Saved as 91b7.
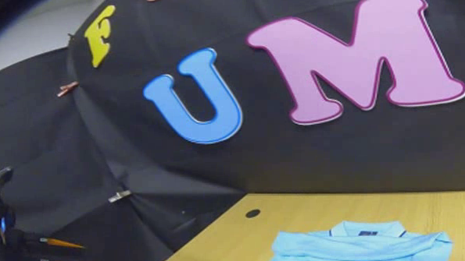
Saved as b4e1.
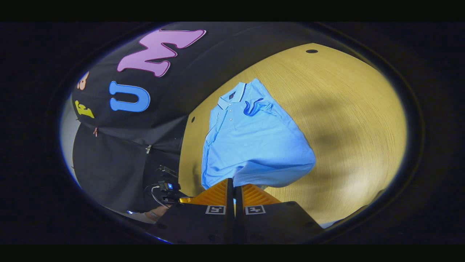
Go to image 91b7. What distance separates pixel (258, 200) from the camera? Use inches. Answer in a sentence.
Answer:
In camera coordinates, pixel (258, 200) has a depth of 34.3 inches.
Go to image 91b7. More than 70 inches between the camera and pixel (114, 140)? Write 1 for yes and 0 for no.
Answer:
0
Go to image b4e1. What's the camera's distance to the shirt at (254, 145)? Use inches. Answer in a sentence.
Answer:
The scene depth at the shirt at (254, 145) is 12.0 inches.
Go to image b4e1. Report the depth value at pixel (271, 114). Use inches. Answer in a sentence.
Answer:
The depth of pixel (271, 114) is 11.6 inches.
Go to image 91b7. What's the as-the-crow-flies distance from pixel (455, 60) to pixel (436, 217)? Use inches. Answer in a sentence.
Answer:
The estimated distance from pixel (436, 217) to pixel (455, 60) is 16.7 inches.
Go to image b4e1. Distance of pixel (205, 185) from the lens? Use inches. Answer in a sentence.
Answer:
The picture puts pixel (205, 185) at a depth of 16.1 inches.
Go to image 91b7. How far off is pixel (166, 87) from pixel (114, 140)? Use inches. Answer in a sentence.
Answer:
The straight-line distance between pixel (114, 140) and pixel (166, 87) is 13.6 inches.
